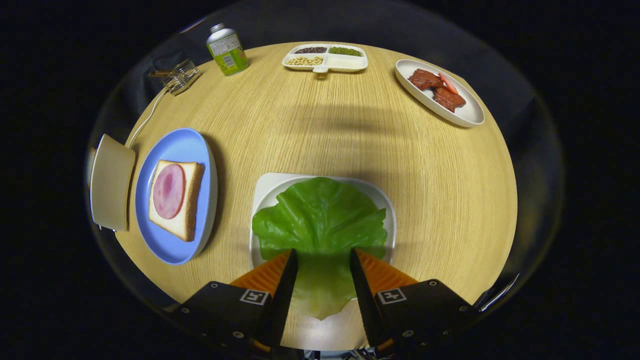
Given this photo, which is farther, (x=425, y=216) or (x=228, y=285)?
(x=425, y=216)

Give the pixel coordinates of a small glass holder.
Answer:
[180, 76]

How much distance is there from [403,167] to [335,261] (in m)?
0.14

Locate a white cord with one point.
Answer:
(148,118)

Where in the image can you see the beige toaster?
[112,182]

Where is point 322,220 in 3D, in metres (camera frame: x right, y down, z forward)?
(-0.001, 0.033, 0.139)

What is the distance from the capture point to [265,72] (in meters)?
0.23

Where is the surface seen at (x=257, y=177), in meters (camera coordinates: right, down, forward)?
(-0.076, -0.011, 0.176)

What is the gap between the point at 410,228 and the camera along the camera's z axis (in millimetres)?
156

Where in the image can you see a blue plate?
[175,250]

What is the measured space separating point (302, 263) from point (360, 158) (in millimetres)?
139

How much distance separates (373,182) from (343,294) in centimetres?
13.5

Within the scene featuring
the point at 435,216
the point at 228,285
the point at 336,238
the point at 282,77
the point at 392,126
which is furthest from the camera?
the point at 282,77

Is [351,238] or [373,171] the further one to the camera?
[373,171]

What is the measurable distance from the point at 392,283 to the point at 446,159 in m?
0.19

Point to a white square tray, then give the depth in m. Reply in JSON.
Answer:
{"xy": [265, 187], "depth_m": 0.167}

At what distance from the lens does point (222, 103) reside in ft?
0.69

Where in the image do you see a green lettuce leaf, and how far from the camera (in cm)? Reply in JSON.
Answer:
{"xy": [320, 220], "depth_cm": 13.9}

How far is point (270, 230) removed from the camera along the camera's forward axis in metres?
0.14

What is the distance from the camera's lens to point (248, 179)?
6.91 inches

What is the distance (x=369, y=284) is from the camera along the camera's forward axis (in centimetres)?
8.1

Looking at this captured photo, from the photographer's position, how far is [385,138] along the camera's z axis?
0.607 feet

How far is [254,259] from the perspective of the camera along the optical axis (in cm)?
14.5
